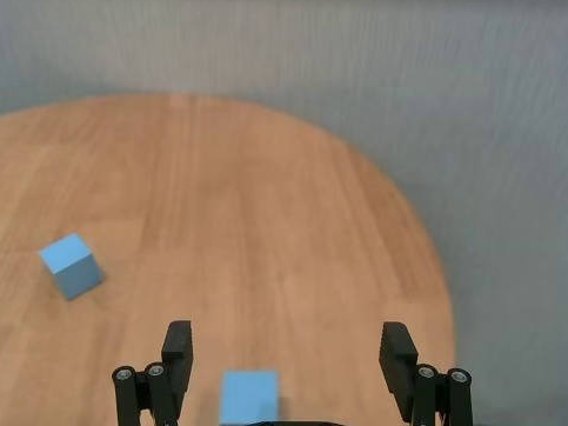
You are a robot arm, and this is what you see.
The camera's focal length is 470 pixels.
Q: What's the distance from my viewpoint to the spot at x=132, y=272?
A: 353 millimetres.
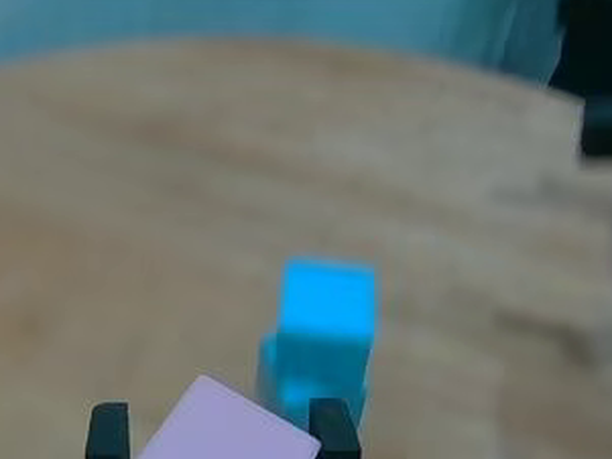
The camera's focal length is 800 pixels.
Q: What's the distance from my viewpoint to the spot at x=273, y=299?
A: 345 millimetres.
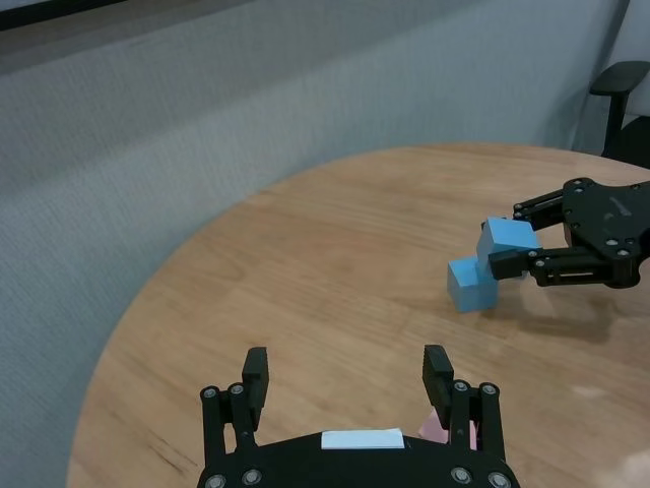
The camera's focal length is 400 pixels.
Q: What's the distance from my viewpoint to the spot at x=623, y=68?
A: 1034 millimetres.
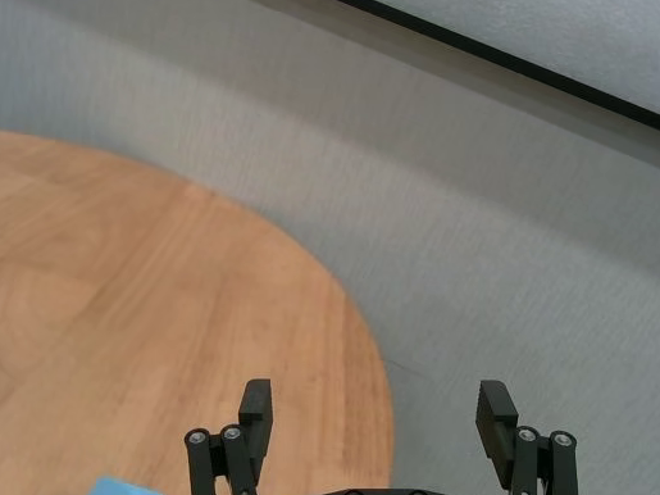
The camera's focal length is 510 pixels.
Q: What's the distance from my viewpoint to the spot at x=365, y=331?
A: 450 millimetres.
